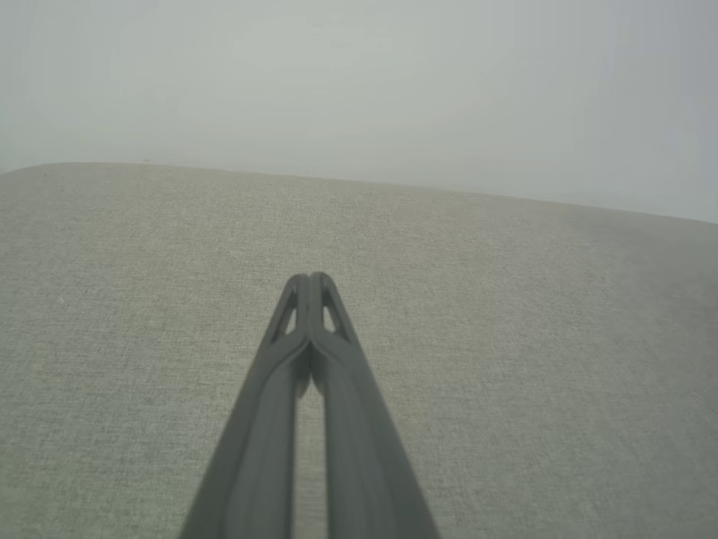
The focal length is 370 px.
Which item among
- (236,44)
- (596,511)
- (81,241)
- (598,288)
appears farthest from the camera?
(236,44)

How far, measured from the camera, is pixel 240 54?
1.685 ft

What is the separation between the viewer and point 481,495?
0.197 m

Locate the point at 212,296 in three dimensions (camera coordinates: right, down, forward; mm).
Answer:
(-106, 20, 258)

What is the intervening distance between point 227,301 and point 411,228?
20.3 centimetres

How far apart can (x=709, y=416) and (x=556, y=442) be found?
12.7 cm

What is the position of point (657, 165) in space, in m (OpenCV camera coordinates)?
(0.549, -0.193, 0.700)

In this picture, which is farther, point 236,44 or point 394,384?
point 236,44

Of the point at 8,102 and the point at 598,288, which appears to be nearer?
the point at 598,288

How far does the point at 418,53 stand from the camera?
539mm

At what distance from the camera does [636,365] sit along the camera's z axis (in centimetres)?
27.9

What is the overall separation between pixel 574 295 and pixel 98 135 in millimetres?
701

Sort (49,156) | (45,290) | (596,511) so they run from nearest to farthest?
(596,511) → (45,290) → (49,156)

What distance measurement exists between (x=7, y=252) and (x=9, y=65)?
0.442 metres

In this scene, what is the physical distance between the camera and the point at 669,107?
2.073 ft

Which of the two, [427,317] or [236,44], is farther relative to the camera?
[236,44]

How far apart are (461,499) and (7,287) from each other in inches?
12.66

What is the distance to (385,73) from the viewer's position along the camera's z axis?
1.811 feet

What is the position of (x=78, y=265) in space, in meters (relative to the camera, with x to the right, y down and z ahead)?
(-0.215, -0.003, 0.262)

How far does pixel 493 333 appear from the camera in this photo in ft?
0.911

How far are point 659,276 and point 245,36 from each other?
584 millimetres

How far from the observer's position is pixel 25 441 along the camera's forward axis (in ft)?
0.543

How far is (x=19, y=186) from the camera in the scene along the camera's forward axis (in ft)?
1.176
